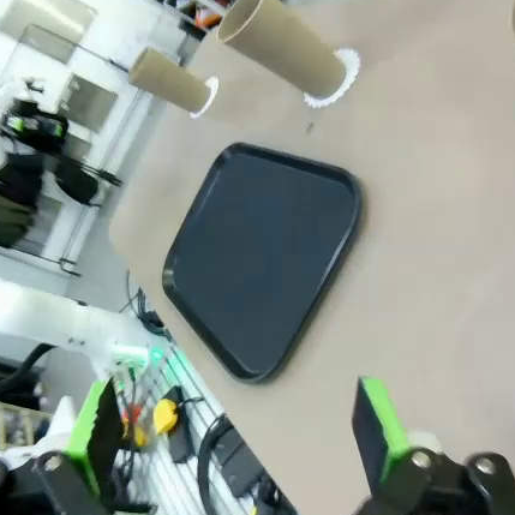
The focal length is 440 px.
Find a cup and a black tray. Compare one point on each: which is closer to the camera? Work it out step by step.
Cup: pixel (261, 27), depth: about 43.1 cm
Black tray: pixel (265, 235), depth: about 53.9 cm
Depths: 43.1 < 53.9
Closer: cup
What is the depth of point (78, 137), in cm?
382.6
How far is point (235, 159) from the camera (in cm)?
66.4
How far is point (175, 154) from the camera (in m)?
0.868
